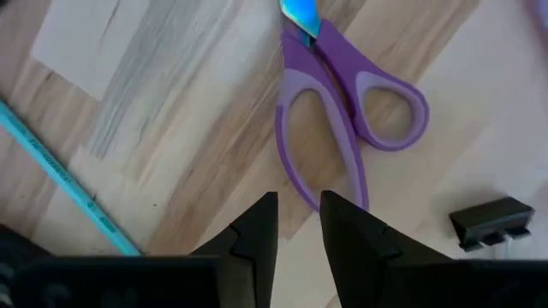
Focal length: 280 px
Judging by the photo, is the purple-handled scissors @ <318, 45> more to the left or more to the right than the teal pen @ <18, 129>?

right

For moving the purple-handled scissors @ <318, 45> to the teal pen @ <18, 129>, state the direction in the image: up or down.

down

